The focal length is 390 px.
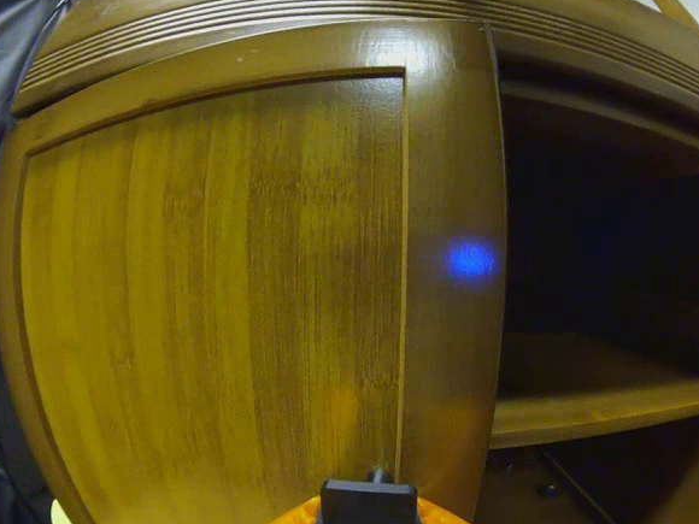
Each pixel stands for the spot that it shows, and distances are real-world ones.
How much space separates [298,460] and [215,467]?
45 millimetres

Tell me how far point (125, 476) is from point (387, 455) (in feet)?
0.485

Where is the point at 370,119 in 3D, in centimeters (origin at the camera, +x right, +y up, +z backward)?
(0.7, 5.6, -12.4)

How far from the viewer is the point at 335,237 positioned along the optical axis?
13.1cm

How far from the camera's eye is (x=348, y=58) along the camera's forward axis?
0.126m

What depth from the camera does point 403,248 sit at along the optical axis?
0.122 m

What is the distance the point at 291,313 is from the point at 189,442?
0.293ft

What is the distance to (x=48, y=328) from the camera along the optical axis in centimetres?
15.4

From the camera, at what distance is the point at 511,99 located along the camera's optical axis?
164mm

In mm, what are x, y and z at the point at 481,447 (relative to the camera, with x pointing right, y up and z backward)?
(48, -75, -118)

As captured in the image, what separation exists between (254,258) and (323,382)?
5.8cm

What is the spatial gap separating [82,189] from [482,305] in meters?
0.180

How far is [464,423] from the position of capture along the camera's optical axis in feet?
0.389

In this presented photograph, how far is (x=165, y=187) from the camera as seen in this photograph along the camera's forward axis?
0.143 m

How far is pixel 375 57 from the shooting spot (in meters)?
0.123

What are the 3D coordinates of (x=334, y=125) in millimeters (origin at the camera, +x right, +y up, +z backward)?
(-6, 55, -129)

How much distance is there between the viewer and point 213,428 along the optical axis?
0.477ft

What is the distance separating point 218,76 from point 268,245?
0.276 feet
